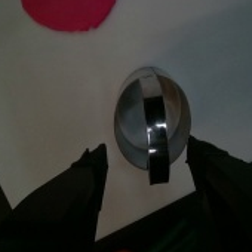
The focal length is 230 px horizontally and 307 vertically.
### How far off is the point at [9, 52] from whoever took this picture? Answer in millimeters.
roughly 173 mm

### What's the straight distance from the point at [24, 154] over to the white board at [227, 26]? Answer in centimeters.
roughly 18 cm

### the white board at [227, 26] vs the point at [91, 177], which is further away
the white board at [227, 26]

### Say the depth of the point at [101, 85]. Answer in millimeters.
roughly 181 mm

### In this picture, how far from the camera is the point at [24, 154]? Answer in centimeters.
roughly 19 cm

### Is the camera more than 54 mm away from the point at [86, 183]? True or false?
true

